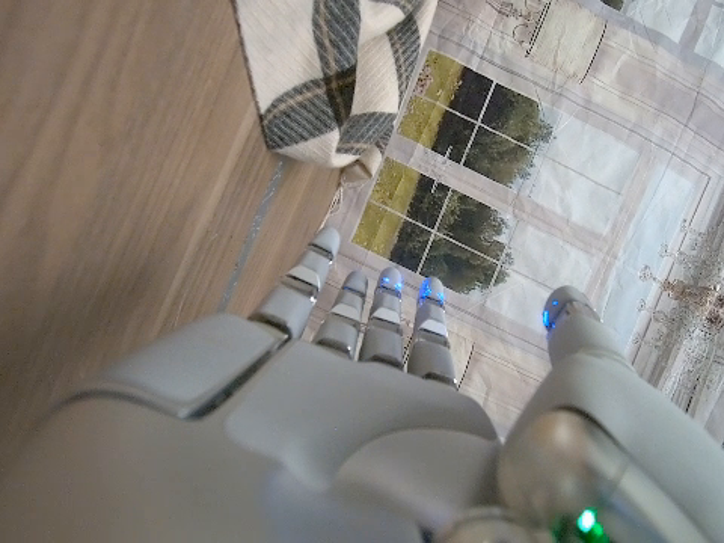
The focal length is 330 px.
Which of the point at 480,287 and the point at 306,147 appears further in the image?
the point at 480,287

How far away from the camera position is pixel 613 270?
54.6 centimetres

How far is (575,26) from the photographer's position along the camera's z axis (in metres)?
0.548

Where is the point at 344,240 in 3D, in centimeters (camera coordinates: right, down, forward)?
(-2.5, -4.9, 59.9)

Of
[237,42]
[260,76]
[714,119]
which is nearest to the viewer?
[237,42]

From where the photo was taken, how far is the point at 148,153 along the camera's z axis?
182mm

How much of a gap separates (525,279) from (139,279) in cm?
54.5

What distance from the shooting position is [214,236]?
0.893ft

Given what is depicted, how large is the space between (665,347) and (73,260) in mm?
789

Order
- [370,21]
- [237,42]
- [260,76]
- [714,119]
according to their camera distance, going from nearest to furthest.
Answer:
[237,42] → [260,76] → [370,21] → [714,119]

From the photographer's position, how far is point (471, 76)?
575 mm

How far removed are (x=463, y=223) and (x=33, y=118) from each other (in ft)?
1.742

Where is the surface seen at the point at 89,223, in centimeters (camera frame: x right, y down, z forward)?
(-11.6, -1.9, 17.0)

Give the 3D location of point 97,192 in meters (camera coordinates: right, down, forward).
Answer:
(-0.111, -0.031, 0.166)

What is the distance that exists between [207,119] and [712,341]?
0.844 meters

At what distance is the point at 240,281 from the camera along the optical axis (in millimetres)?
352

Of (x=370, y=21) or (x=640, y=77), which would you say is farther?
(x=640, y=77)

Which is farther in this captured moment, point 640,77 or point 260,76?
point 640,77

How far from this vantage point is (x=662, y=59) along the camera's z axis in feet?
1.726

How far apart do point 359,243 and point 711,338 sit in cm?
68.7

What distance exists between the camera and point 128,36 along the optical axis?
15.0 cm

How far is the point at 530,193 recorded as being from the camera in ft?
1.837

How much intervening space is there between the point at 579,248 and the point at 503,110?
0.871 feet
